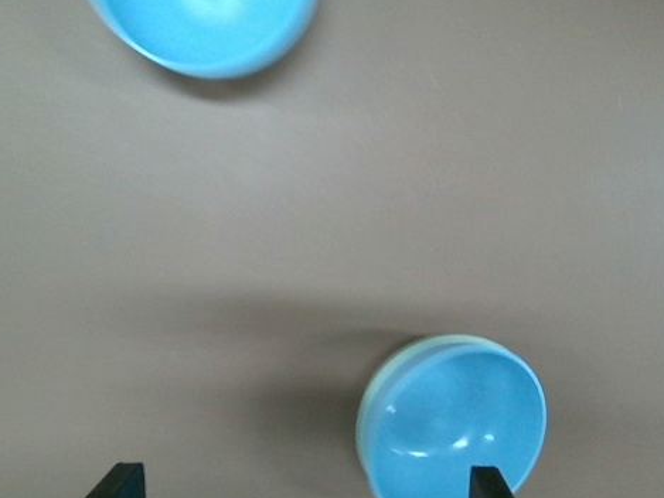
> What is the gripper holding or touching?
It has one finger over the stacked bowls, but whether it touches them is unclear.
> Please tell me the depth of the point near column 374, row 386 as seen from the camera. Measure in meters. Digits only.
0.381
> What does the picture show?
A wrist camera view looks down at a plain grey-brown surface with a blue bowl partly in view at the top and a blue bowl stacked in a paler one near the dark gripper fingers at the bottom.
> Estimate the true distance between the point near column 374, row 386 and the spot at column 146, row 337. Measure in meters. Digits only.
0.169
